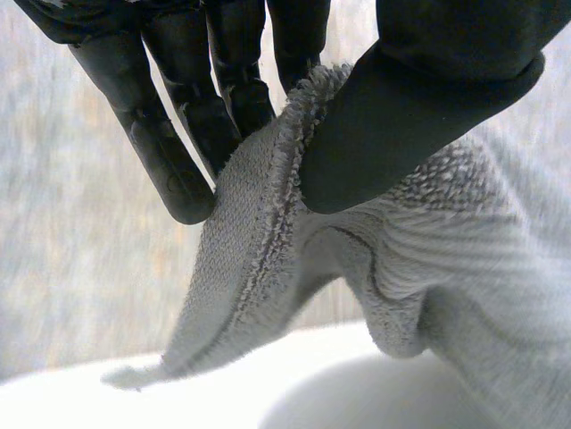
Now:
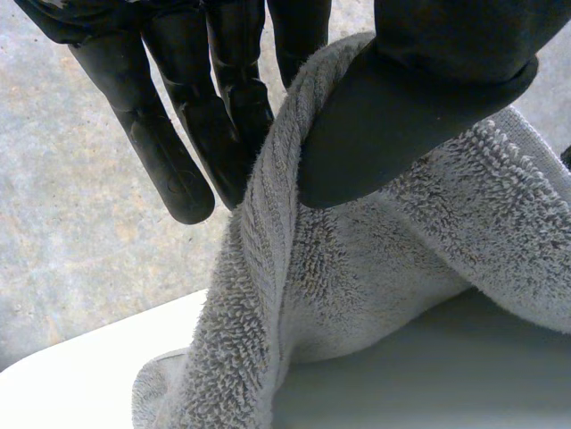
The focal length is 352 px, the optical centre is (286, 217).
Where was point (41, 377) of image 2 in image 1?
[25, 409]
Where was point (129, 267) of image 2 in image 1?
[152, 302]
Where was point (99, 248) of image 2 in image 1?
[127, 274]
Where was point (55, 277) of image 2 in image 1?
[74, 297]
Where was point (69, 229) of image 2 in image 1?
[102, 249]
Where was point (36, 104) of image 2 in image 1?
[107, 120]
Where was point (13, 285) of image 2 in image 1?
[30, 296]
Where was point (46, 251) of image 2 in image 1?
[73, 267]
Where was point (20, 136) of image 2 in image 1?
[83, 147]
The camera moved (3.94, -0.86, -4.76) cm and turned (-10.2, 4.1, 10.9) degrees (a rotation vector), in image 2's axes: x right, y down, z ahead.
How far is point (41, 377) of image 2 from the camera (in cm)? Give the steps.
Same point in image 1: (25, 409)
Lens distortion: small
Without the rotation = (25, 409) rotated by (10.2, -4.1, -10.9) degrees = (44, 387)
Shift in y = 387 − 377 = 10 px
Pixels from centre = 387 − 217 = 170 px
Depth = (focal length × move down − pixels from centre × move ahead) / shift = (352 × (-0.86) − 170 × (-4.76)) / 10 = (-302.72 − (-809.2)) / 10 = 506.48 / 10 = 50.6 cm
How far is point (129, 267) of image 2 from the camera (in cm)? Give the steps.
Same point in image 1: (152, 302)
Lens distortion: small
Without the rotation = (152, 302) rotated by (10.2, -4.1, -10.9) degrees = (140, 265)
Shift in x = 140 − 129 = 11 px
Pixels from centre = 140 − 286 = -146 px
Depth = (focal length × move right − pixels from centre × move ahead) / shift = (352 × 3.94 − (-146) × (-4.76)) / 11 = (1386.88 − 694.96) / 11 = 691.92 / 11 = 62.9 cm
